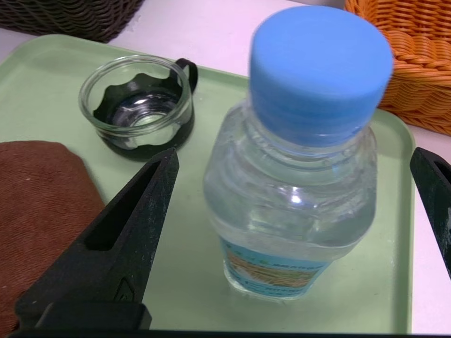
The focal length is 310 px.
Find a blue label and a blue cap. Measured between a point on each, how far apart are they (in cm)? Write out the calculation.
Blue label: pixel (269, 269), depth: about 12.5 cm
Blue cap: pixel (318, 70), depth: about 6.2 cm
Offset across the image: about 6.2 cm
Depth offset = 12.5 - 6.2 = 6.3 cm
Straight-line distance = sqrt(offset across the image^2 + depth offset^2) = sqrt(6.2^2 + 6.3^2) = 8.8 cm
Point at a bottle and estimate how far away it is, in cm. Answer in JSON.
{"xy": [292, 188], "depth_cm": 8.8}
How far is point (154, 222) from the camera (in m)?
0.095
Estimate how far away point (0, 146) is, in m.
0.184
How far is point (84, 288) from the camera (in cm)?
6.2
